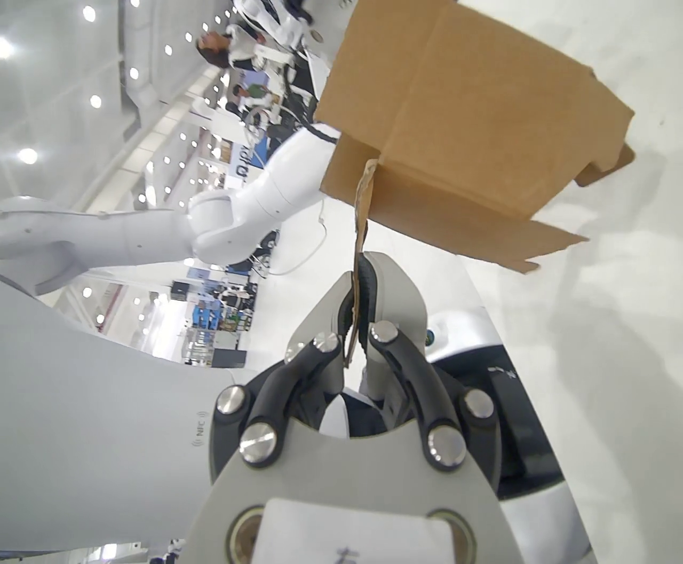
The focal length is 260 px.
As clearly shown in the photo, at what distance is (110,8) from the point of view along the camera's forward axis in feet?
11.09

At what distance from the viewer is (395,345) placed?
8.1 cm

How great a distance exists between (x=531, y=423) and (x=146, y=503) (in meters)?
0.66

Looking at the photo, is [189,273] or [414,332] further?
[189,273]

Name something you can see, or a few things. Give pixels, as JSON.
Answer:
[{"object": "carton", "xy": [469, 139]}]

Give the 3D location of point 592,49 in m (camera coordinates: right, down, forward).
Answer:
(0.225, -0.203, 0.216)

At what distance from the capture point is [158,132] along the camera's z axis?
5.03 m

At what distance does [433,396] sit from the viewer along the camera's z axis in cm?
6.6

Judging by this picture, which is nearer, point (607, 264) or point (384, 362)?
point (384, 362)

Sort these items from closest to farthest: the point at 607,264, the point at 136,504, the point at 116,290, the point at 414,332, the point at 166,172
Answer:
1. the point at 414,332
2. the point at 607,264
3. the point at 136,504
4. the point at 116,290
5. the point at 166,172

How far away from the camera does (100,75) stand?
3.71 m

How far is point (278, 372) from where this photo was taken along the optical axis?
3.03 inches

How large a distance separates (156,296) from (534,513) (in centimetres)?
670.3

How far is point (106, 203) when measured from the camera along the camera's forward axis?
167.35 inches

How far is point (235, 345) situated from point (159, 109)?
5163 mm

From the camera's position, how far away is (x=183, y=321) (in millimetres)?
5379

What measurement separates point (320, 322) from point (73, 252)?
1.600ft

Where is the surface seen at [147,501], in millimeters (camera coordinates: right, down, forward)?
(-206, 237, 232)
